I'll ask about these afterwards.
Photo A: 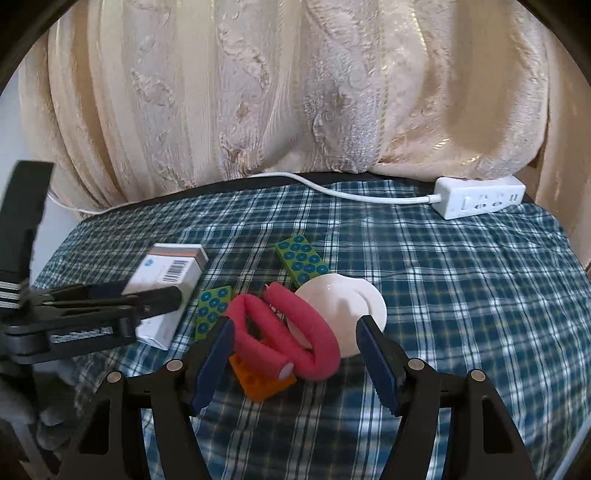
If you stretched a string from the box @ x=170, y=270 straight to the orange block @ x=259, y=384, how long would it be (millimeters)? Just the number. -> 126
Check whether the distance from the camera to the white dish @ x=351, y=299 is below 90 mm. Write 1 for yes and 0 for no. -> 0
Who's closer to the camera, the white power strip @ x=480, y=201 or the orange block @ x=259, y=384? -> orange block
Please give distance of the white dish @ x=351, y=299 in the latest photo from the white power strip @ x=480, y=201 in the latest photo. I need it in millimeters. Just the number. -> 229
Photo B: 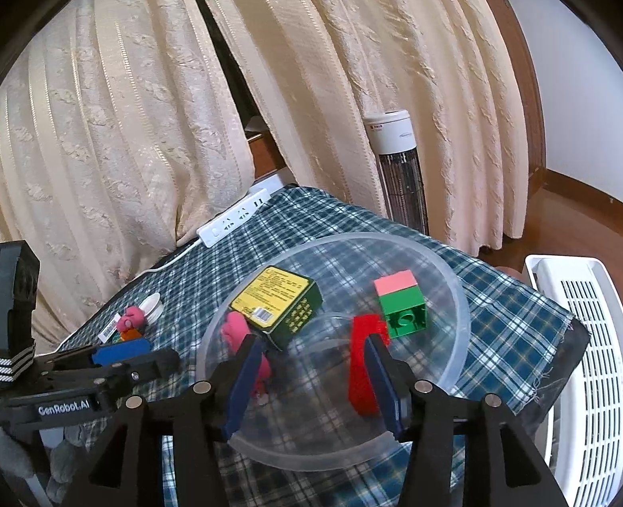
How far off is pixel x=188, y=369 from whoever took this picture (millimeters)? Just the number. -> 223
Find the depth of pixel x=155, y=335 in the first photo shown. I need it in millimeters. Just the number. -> 136
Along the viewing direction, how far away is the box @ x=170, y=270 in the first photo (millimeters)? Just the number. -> 180
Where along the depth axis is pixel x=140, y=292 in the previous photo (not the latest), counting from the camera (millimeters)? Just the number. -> 123
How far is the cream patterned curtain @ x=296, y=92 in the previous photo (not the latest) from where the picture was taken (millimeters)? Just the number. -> 212
